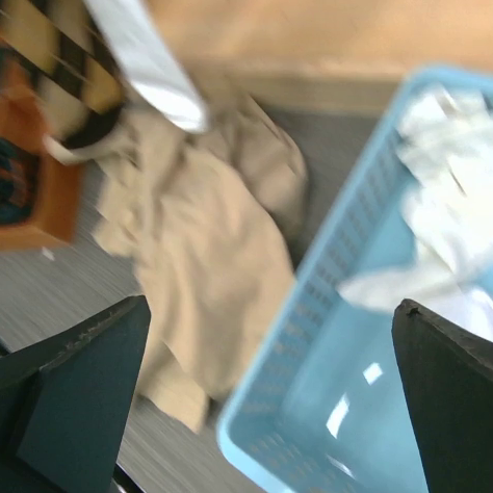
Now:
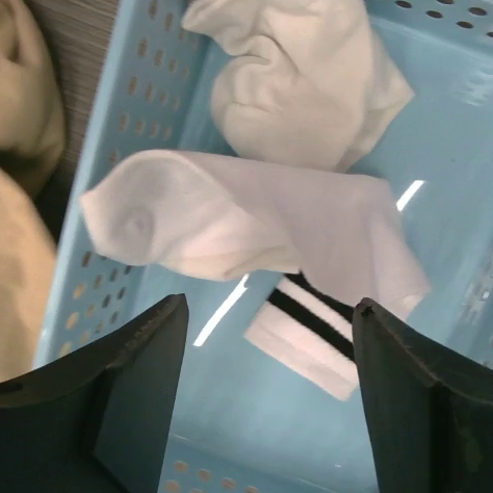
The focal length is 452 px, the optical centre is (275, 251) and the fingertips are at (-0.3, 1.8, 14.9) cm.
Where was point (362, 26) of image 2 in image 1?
out of view
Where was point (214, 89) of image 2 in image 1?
[406, 200]
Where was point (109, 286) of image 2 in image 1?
[313, 319]
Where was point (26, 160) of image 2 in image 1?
[285, 225]
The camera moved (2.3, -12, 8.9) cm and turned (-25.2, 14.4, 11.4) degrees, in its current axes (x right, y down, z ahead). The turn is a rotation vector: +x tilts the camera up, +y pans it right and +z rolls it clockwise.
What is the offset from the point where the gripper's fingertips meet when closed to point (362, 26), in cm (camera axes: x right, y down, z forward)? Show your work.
Match in image 1: out of view, so can't triangulate
Estimated depth ≈ 19.1 cm
Right of the camera = (x - centre x) · depth / focal length = (362 - 275) · 19.1 / 452 = 3.7 cm
Down from the camera = (y - centre y) · depth / focal length = (26 - 251) · 19.1 / 452 = -9.5 cm
Offset = (right, down, depth) - fingertips = (3.7, -9.5, 19.1) - (-0.3, 1.8, 14.9) = (4.0, -11.3, 4.2) cm
If I closed now, would that point be between the fingertips? no
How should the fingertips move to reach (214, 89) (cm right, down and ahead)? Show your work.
Match in image 1: (406, 200)
Lens distortion: small
With the camera's turn undone = (406, 200) rotated by (25.2, -14.4, -11.4) degrees = (264, -38)
Disparity in y = -38 - 89 = -127 px
Pixels from centre = -38 - 251 = -289 px
Depth = (focal length · move down - pixels from centre · move ahead) / disparity = (452 · (-12) - (-289) · 8.9) / (-127) = (-5424 - (-2572.1)) / (-127) = -2851.9 / (-127) = 22.5 cm
Right of the camera = (x - centre x) · depth / focal length = (214 - 275) · 22.5 / 452 = -3.0 cm
Down from the camera = (y - centre y) · depth / focal length = (89 - 251) · 22.5 / 452 = -8.1 cm
Offset = (right, down, depth) - fingertips = (-3.0, -8.1, 22.5) - (-0.3, 1.8, 14.9) = (-2.7, -9.9, 7.6) cm
If I closed now, would that point be between the fingertips? no
